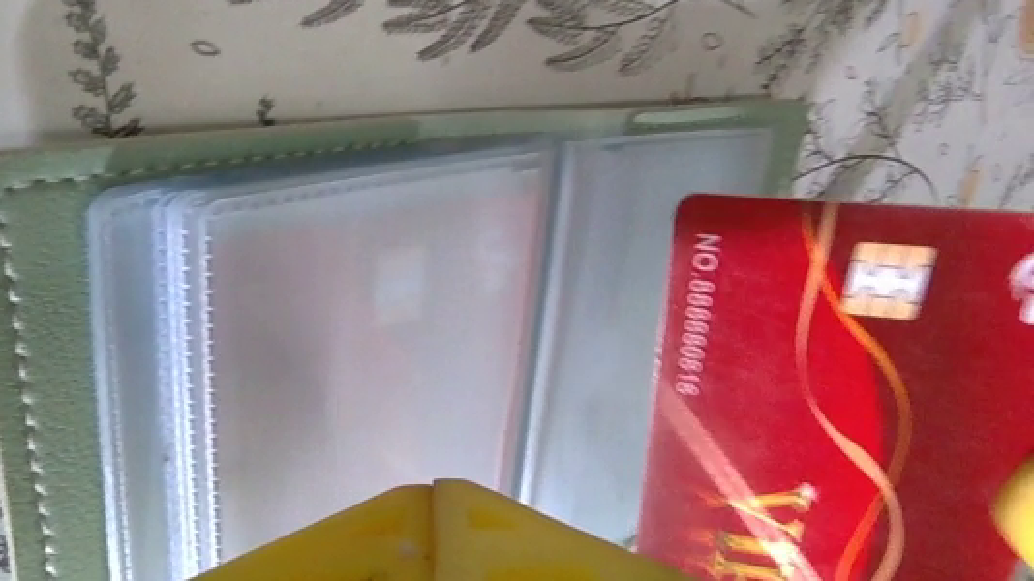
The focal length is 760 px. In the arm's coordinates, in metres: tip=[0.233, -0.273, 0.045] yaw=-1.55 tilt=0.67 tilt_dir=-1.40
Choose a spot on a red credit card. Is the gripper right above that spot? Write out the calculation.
Red credit card: at (843, 427)
Going straight down, the gripper lands at: (344, 443)
Error right in the image ≈ 0.051 m
Error up in the image ≈ 0.004 m
Image right, in the arm's axes = (cos(yaw), sin(yaw)) = (cos(-1.55), sin(-1.55)) = (0.021, -1.000)
Image up, in the arm's axes = (-sin(yaw), cos(yaw)) = (1.000, 0.021)
Move = error right · image right + error up · image up = 0.051 · (0.021, -1.000) + 0.004 · (1.000, 0.021) = (0.005, -0.051) m
Target = tip + move = (0.233, -0.273) + (0.005, -0.051) = (0.238, -0.324) m
Length of the move = √(0.005² + (-0.051)²) = 0.051 m
Lined up (within 0.02 m)? 0.051 ≥ 0.02, so no
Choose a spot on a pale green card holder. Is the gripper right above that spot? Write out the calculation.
Pale green card holder: at (24, 204)
Going straight down, the gripper lands at: (344, 443)
Error right in the image ≈ -0.034 m
Error up in the image ≈ 0.042 m
Image right, in the arm's axes = (cos(yaw), sin(yaw)) = (cos(-1.55), sin(-1.55)) = (0.021, -1.000)
Image up, in the arm's axes = (-sin(yaw), cos(yaw)) = (1.000, 0.021)
Move = error right · image right + error up · image up = -0.034 · (0.021, -1.000) + 0.042 · (1.000, 0.021) = (0.041, 0.035) m
Target = tip + move = (0.233, -0.273) + (0.041, 0.035) = (0.274, -0.238) m
Length of the move = √(0.041² + 0.035²) = 0.054 m
Lined up (within 0.02 m)? 0.054 ≥ 0.02, so no
